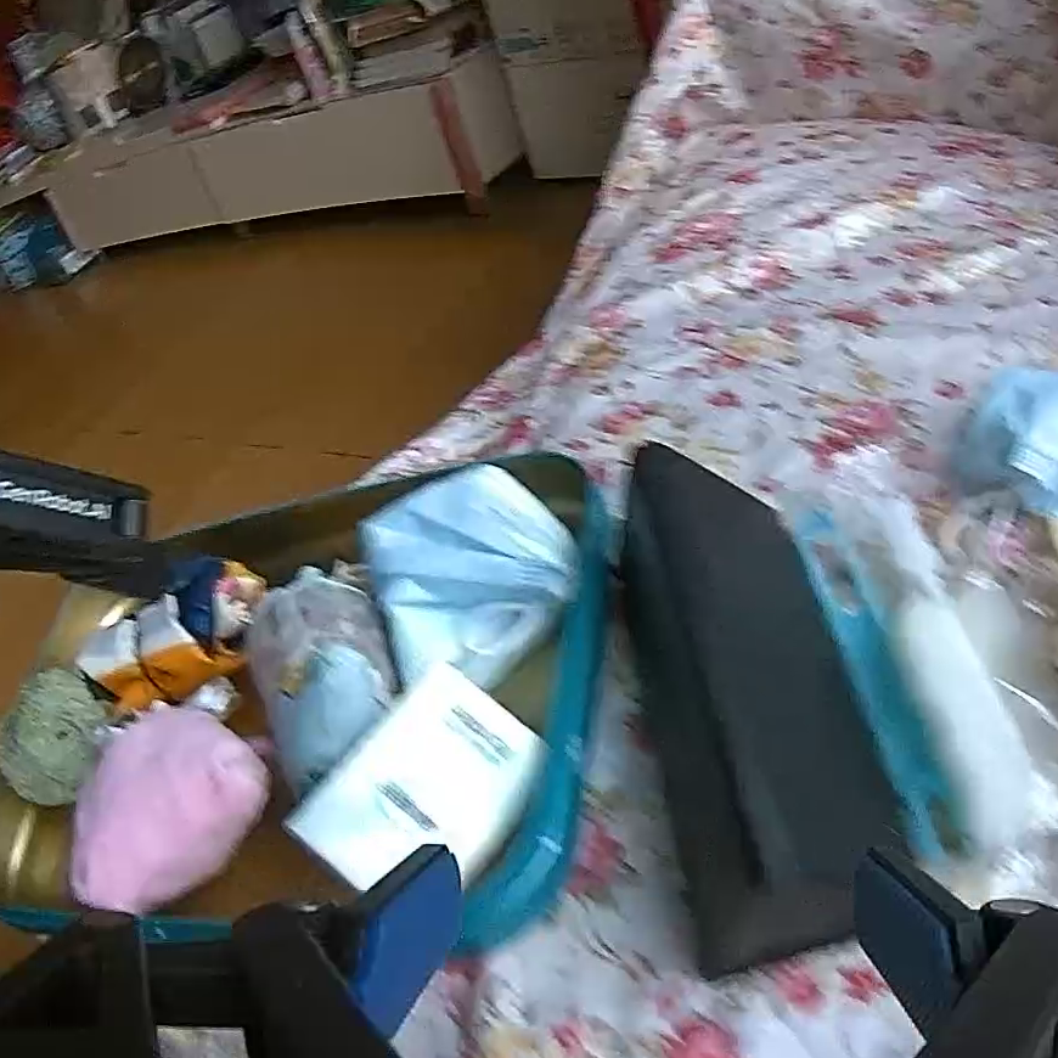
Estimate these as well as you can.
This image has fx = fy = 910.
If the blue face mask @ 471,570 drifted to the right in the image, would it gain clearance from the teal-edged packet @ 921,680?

no

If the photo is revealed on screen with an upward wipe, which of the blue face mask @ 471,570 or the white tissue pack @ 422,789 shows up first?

the white tissue pack

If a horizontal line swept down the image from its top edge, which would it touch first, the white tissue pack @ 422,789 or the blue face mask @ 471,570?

the blue face mask

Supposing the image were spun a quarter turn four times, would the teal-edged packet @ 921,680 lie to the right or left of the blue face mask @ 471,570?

right

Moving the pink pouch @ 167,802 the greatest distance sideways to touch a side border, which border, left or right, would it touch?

right

